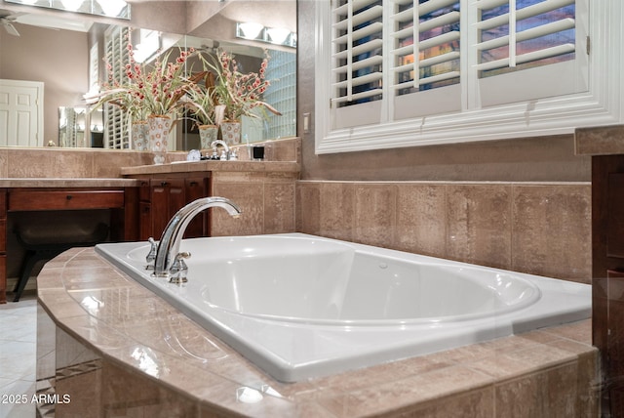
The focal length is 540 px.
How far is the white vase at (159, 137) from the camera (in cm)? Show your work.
Opposite edges: (159, 116), (159, 164)
Physical size ≈ 36.0 cm
Size in pixels = 164 - 116 = 48 px
Distance from the camera = focal length * physical size / size in pixels = 540 * 36.0 / 48 = 405.0 cm
